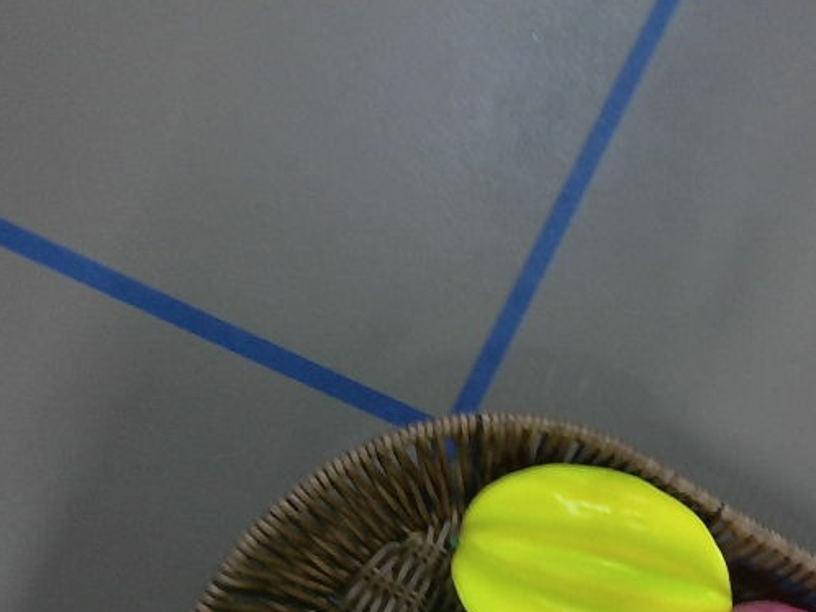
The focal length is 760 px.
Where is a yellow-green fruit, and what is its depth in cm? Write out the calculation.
Location: (590, 571)
Endpoints: (459, 535), (731, 606)
Size in pixels = √((731 - 459)² + (606 - 535)²) = 281 px
Actual size ≈ 9.4 cm
Depth = focal length × actual size / size in pixels = 760 × 9.4 / 281 = 25.4 cm
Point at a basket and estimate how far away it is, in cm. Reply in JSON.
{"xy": [353, 543], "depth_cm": 27.9}
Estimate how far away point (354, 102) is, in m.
0.315
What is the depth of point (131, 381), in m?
0.295
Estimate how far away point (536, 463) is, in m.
0.273
